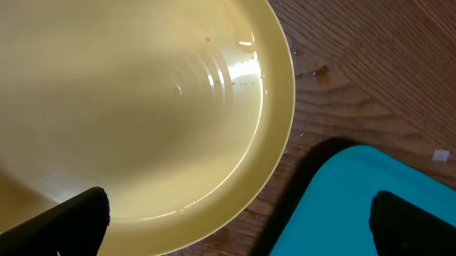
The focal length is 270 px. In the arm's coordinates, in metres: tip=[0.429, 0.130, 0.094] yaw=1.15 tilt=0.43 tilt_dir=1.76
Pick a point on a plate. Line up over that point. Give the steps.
Plate: at (121, 80)
Spot straight below the gripper: (187, 126)
Error right in the picture ≈ -0.040 m
Error up in the picture ≈ 0.033 m
Picture right, in the arm's axes = (cos(yaw), sin(yaw)) = (cos(1.15), sin(1.15)) = (0.408, 0.913)
Picture up, in the arm's axes = (-sin(yaw), cos(yaw)) = (-0.913, 0.408)
Move = error right × picture right + error up × picture up = -0.040 × (0.408, 0.913) + 0.033 × (-0.913, 0.408) = (-0.046, -0.023) m
Goal = tip + move = (0.429, 0.130) + (-0.046, -0.023) = (0.383, 0.107) m
Length of the move = √((-0.046)² + (-0.023)²) = 0.051 m
Already lined up (within 0.02 m)? 0.051 ≥ 0.02, so no
